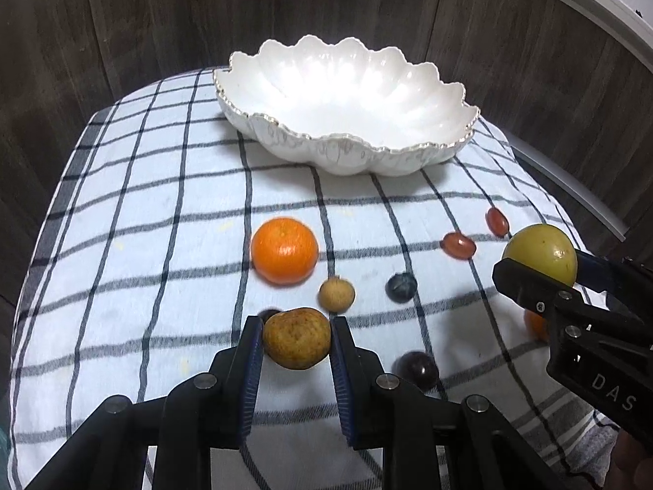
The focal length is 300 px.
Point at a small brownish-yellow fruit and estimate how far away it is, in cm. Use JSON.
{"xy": [296, 338], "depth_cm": 10.7}
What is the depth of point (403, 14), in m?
0.423
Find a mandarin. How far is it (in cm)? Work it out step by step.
Pixel: (284, 250)
Endpoints: (250, 251), (318, 251)
Apparent size = 318 − 250 = 68 px
Physical size ≈ 4.5 cm
Distance from the camera = focal length × physical size / apparent size = 300 × 4.5 / 68 = 19.9 cm
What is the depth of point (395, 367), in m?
0.173
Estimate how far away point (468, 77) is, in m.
0.438
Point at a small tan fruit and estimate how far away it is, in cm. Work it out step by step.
Pixel: (336, 294)
Endpoints: (321, 284), (351, 305)
Apparent size = √((351 − 321)² + (305 − 284)²) = 37 px
Physical size ≈ 2.3 cm
Distance from the camera = focal length × physical size / apparent size = 300 × 2.3 / 37 = 18.6 cm
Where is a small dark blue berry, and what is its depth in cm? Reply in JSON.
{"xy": [401, 286], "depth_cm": 19.4}
